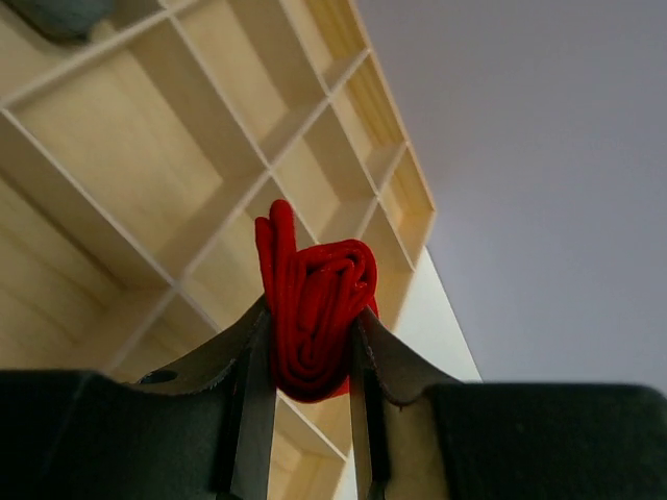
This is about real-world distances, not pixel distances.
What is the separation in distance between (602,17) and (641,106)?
3.72 inches

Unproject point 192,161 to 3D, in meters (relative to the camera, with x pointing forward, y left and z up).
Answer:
(0.284, 0.097, 0.063)

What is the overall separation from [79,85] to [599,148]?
1.533ft

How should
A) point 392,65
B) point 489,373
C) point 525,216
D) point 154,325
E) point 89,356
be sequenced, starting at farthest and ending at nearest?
1. point 489,373
2. point 525,216
3. point 392,65
4. point 154,325
5. point 89,356

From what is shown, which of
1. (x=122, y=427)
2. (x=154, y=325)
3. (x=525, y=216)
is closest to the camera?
(x=122, y=427)

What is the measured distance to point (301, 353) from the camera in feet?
0.395

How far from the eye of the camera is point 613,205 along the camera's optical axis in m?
0.461

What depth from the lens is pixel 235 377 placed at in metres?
0.078

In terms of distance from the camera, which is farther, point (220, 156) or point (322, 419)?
point (322, 419)

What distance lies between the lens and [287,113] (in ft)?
1.200

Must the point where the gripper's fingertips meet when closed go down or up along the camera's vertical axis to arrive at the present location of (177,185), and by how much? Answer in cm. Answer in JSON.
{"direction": "up", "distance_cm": 6.2}

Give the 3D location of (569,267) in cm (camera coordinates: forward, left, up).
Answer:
(54.5, -32.0, -2.0)

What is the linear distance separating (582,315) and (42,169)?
660mm

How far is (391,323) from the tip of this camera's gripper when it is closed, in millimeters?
287

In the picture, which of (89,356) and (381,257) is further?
(381,257)

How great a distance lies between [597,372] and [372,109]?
1.869 feet

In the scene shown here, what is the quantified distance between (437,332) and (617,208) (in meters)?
0.295

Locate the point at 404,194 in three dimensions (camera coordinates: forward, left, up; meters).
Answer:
(0.528, -0.094, 0.076)

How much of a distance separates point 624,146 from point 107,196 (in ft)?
1.546

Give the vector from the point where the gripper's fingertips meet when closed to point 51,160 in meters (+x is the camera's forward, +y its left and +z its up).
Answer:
(0.029, 0.118, 0.058)

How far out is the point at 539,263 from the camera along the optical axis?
56.0cm

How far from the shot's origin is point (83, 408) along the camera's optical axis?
0.116 ft

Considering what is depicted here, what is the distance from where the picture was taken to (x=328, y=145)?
15.22 inches

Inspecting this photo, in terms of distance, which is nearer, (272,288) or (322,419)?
(272,288)

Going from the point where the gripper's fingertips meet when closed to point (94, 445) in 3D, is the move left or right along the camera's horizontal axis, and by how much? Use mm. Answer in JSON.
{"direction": "left", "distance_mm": 16}

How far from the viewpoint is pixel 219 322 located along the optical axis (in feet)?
0.974

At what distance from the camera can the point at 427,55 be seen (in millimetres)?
431
